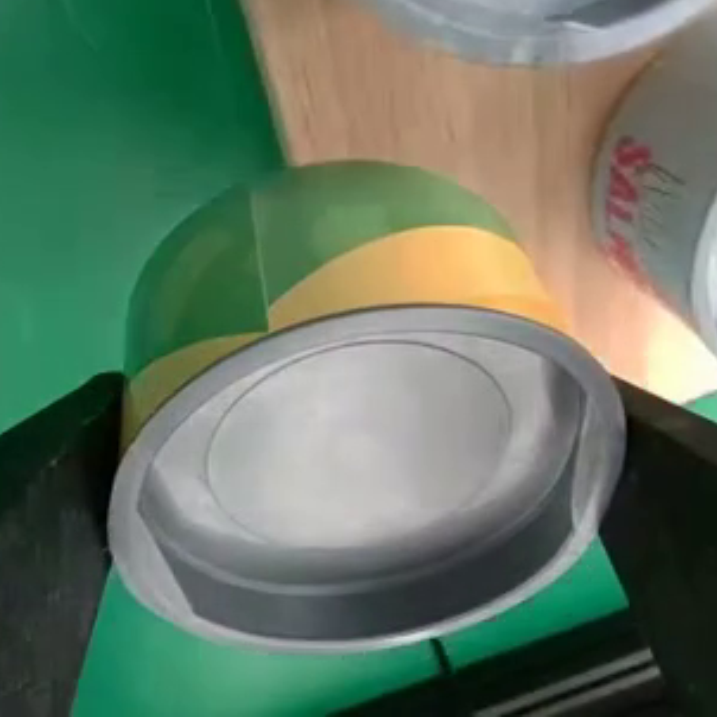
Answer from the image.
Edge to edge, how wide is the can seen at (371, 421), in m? roughly 0.054 m
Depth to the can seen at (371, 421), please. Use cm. The camera is 9.5 cm from the can seen at (371, 421).
